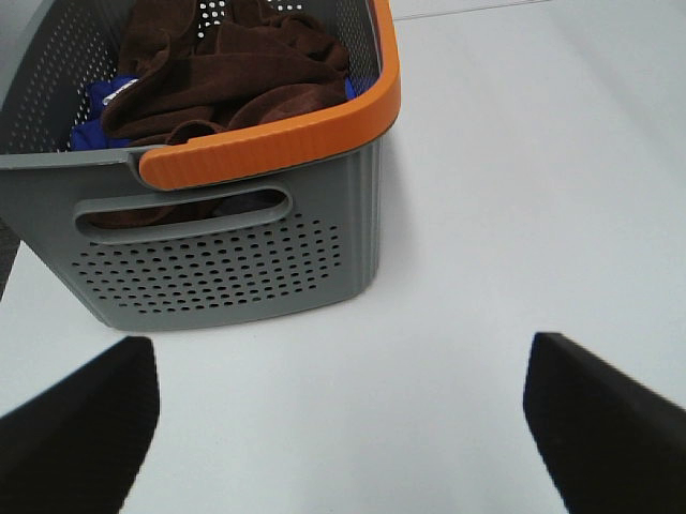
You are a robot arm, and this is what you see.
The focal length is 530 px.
Q1. Which direction, left or right, aligns the end effector with the dark brown towel at column 230, row 75?
[A] left [B] right
A1. [A] left

Q2. Is the dark brown towel at column 230, row 75 higher or lower than the gripper's aim point in the wrist camera, and by what distance?
[A] down 40 mm [B] up 40 mm
A2. [B] up 40 mm

